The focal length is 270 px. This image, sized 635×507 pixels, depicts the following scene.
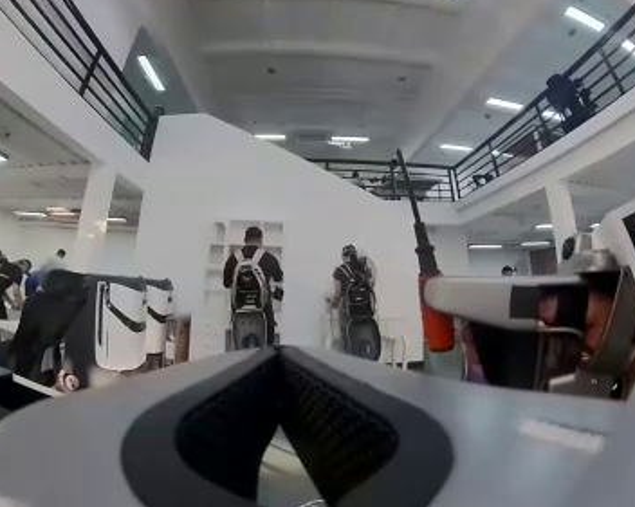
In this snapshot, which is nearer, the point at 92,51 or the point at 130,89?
the point at 92,51

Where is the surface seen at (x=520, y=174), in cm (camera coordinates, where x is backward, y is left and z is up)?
(-415.9, -358.0, 127.0)

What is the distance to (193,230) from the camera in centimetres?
330.8

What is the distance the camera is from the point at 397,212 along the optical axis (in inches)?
148.88

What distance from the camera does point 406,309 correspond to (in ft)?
11.95

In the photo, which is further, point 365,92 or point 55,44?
point 365,92

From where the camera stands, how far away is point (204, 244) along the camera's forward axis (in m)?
3.29

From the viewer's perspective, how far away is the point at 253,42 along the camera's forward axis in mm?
4472

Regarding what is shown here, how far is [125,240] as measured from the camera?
530.2 centimetres

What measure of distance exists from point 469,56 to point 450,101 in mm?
1146

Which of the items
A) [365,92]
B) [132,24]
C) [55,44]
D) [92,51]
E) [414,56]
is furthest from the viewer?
[365,92]

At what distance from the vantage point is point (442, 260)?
20.577 feet

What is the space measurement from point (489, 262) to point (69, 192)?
10690 millimetres

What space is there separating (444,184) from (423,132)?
1895 mm

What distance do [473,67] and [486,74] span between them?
320 mm

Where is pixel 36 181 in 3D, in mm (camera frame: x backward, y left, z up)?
(-3140, 4795, 1109)

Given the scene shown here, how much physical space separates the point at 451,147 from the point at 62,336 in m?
9.28

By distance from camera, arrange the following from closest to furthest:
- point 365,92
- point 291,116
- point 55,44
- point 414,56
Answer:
1. point 55,44
2. point 414,56
3. point 365,92
4. point 291,116

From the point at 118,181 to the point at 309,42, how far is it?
4.56m

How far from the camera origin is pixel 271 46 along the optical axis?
4613mm

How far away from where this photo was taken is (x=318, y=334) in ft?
10.99

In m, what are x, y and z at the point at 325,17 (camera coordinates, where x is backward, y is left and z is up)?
(-4.055, -0.289, 4.432)

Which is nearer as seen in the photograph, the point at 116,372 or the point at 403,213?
the point at 116,372
